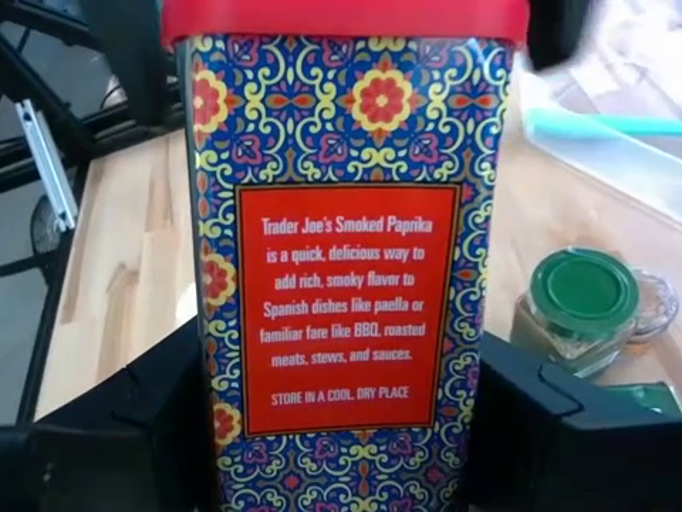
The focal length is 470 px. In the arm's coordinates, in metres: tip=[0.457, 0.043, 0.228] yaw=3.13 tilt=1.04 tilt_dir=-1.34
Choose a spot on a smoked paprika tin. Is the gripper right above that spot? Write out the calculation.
Smoked paprika tin: pixel (345, 243)
Where the gripper would land: (330, 331)
Gap right in the image ≈ 0.016 m
Gap up in the image ≈ -0.011 m, after correcting for the viewing angle (in raw pixels, the point is above the landing spot)
Image right, in the arm's axes = (cos(yaw), sin(yaw)) = (cos(3.13), sin(3.13)) = (-1.000, 0.012)
Image up, in the arm's axes = (-sin(yaw), cos(yaw)) = (-0.012, -1.000)
Move = gap right × image right + gap up × image up = 0.016 × (-1.000, 0.012) + (-0.011) × (-0.012, -1.000) = (-0.016, 0.011) m
New position = tip + move = (0.457, 0.043) + (-0.016, 0.011) = (0.441, 0.054) m
Distance to move = √((-0.016)² + 0.011²) = 0.019 m
Lined up (within 0.02 m)? 0.019 < 0.02, so yes
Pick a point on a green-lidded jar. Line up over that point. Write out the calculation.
Green-lidded jar: pixel (580, 307)
Where the gripper would land: (330, 331)
Gap right in the image ≈ 0.082 m
Gap up in the image ≈ 0.056 m
Image right, in the arm's axes = (cos(yaw), sin(yaw)) = (cos(3.13), sin(3.13)) = (-1.000, 0.012)
Image up, in the arm's axes = (-sin(yaw), cos(yaw)) = (-0.012, -1.000)
Move = gap right × image right + gap up × image up = 0.082 × (-1.000, 0.012) + 0.056 × (-0.012, -1.000) = (-0.083, -0.055) m
New position = tip + move = (0.457, 0.043) + (-0.083, -0.055) = (0.374, -0.012) m
Distance to move = √((-0.083)² + (-0.055)²) = 0.100 m
Lined up before the move (within 0.02 m)? 0.100 ≥ 0.02, so no
